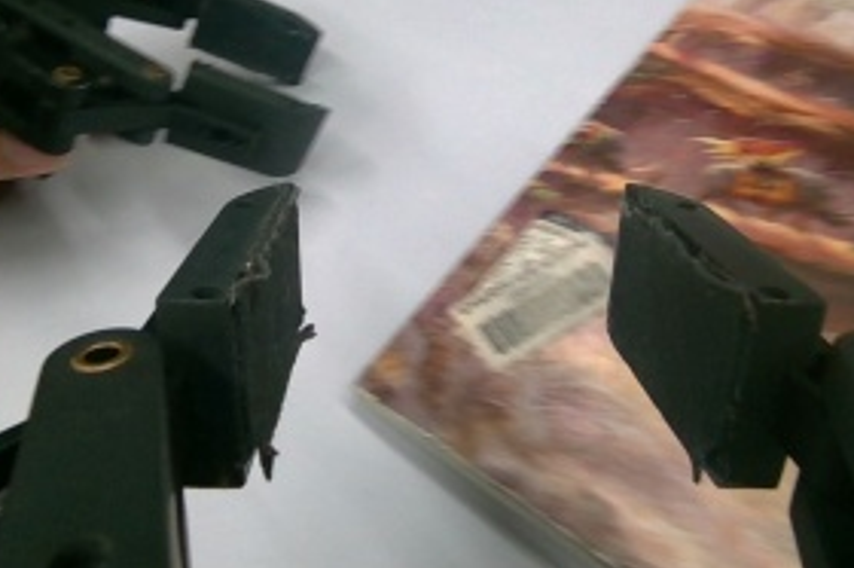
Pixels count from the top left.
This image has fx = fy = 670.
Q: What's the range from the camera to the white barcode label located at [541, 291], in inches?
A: It's 6.1 inches away.
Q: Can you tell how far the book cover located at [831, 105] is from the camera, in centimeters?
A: Roughly 17.7 centimeters from the viewpoint.
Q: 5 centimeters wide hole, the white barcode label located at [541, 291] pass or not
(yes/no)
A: Yes.
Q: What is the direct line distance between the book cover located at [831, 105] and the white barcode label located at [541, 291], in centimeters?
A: Approximately 9.8 centimeters.
